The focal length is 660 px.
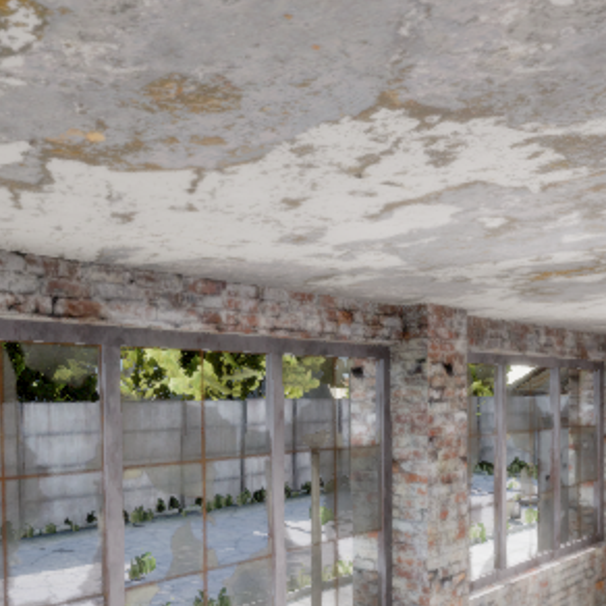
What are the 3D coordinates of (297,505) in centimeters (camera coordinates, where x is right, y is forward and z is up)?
(-22, 2275, -714)

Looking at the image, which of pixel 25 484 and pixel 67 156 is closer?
pixel 67 156

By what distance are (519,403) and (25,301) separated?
3579 centimetres

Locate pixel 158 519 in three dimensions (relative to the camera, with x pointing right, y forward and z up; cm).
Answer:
(-447, 1940, -673)

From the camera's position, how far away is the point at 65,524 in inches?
695

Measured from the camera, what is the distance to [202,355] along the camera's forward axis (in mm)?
32658

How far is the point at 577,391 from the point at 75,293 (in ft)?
24.3

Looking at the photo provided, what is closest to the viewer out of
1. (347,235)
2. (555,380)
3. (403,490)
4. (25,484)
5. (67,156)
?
(67,156)

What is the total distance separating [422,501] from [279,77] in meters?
4.15

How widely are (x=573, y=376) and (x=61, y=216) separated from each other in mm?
7902

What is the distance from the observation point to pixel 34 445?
17.7 metres

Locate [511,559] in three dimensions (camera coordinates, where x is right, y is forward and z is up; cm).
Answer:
(466, 1530, -590)

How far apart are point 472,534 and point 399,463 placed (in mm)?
13164

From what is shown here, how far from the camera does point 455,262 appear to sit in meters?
3.80

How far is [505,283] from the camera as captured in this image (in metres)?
4.55

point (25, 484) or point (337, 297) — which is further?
point (25, 484)

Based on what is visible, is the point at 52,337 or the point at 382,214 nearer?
the point at 382,214

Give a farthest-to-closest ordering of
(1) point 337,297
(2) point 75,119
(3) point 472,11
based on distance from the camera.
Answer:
(1) point 337,297
(2) point 75,119
(3) point 472,11

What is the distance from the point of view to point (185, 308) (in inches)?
148

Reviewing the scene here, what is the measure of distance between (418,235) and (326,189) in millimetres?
848

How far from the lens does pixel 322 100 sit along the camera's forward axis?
1.73 m

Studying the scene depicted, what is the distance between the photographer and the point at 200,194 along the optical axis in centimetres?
236

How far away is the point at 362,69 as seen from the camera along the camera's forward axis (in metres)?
1.60
